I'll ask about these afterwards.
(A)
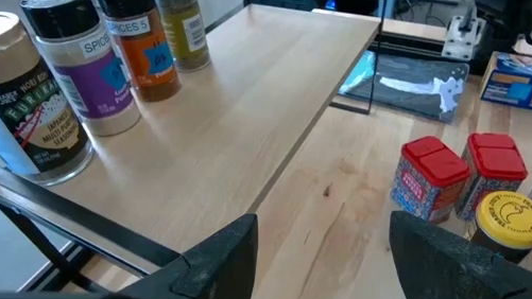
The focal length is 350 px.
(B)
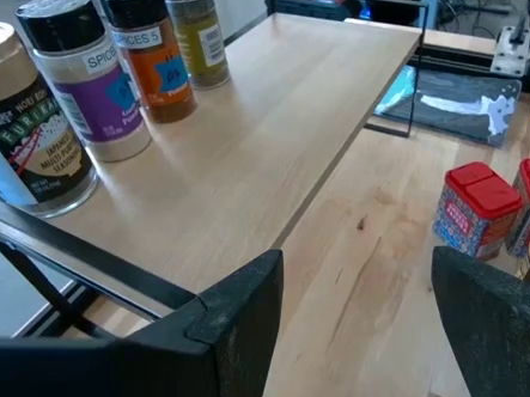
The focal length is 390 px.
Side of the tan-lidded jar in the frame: left.
